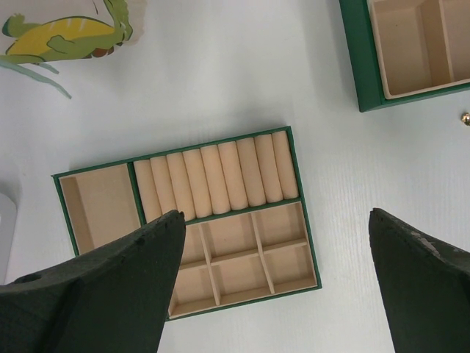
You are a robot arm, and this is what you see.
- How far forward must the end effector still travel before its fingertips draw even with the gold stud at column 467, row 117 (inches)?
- about 6.3 inches
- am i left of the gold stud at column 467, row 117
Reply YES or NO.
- YES
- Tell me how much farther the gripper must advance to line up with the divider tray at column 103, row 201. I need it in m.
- about 0.094 metres
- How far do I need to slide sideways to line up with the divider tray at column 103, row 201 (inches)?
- left: 6.5 inches
